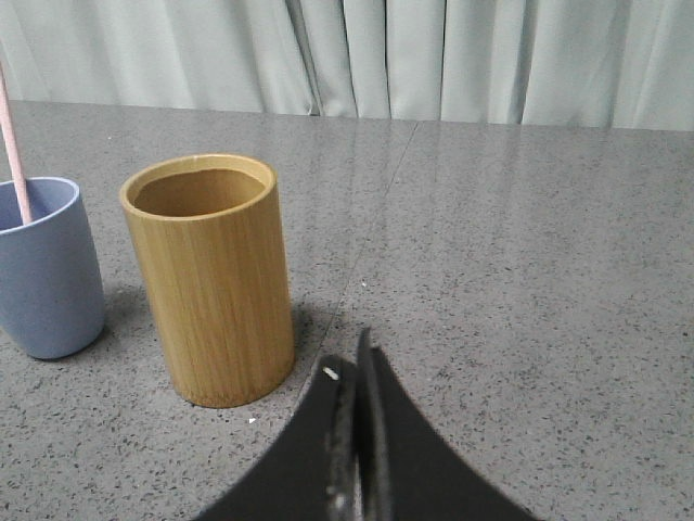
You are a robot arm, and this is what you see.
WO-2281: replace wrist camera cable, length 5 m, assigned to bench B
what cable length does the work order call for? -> 5 m
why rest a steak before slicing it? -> Resting helps the meat hold on to its juices when you cut it.
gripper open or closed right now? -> Closed
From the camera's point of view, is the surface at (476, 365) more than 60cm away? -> No
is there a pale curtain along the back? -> Yes, a pale pleated curtain runs along the back.
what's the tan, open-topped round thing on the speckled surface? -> It's a tan cup.
